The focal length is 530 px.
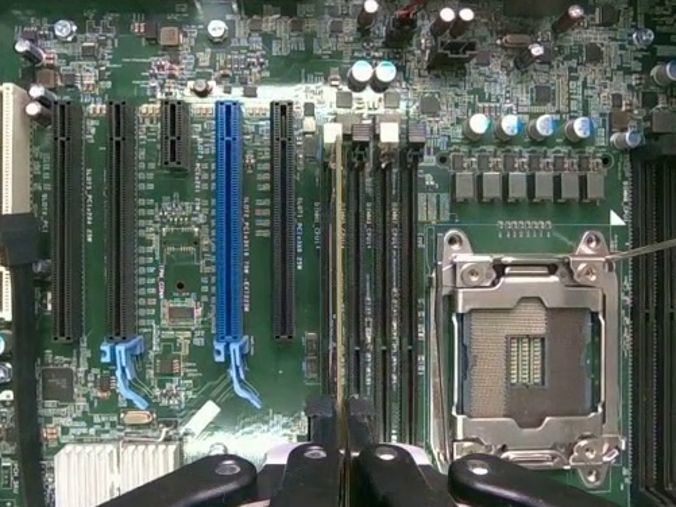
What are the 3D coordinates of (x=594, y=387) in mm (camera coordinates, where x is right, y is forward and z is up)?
(102, 217, -53)

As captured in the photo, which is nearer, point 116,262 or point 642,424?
point 116,262

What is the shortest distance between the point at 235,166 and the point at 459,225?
0.295 feet

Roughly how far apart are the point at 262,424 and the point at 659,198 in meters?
0.18

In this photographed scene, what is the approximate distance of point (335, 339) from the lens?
0.680 feet

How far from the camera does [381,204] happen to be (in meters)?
0.21

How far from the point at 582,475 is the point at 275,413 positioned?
0.12m

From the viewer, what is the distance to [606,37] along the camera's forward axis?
0.21 metres

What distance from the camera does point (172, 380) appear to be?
8.05 inches

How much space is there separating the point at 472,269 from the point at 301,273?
6.7cm

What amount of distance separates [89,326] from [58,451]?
50 mm

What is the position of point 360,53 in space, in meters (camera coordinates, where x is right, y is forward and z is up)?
(0.009, 0.207, 0.079)

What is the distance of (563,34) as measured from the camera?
213 millimetres

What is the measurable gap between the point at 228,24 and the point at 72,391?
0.507 ft

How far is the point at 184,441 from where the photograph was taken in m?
0.20

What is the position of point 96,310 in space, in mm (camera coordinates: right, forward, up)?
(-93, 202, -22)

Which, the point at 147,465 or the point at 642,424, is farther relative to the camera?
the point at 642,424

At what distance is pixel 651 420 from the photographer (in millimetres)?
219

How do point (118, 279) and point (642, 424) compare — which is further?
point (642, 424)

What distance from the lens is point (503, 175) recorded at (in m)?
0.21

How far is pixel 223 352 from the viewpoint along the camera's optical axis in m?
0.19
